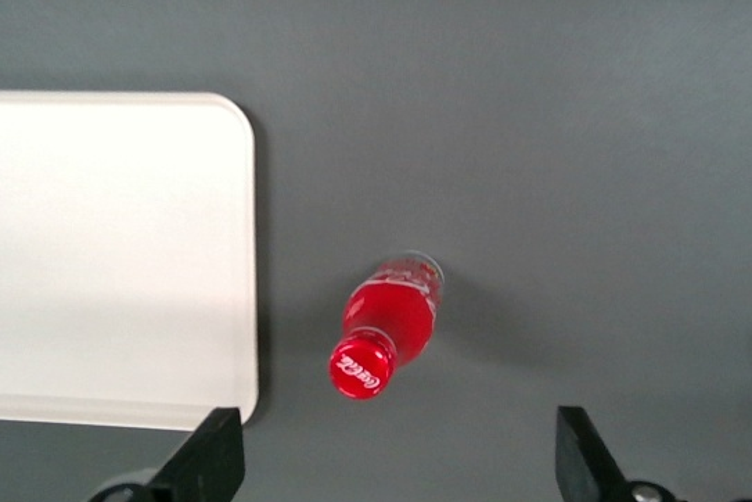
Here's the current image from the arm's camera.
To be in line with the bottle seen at (x=388, y=319), the fingertips should slide 1.1 cm to the left.
Only counting the approach direction, the bottle seen at (x=388, y=319) is forward of the fingertip plane by 11.6 cm.
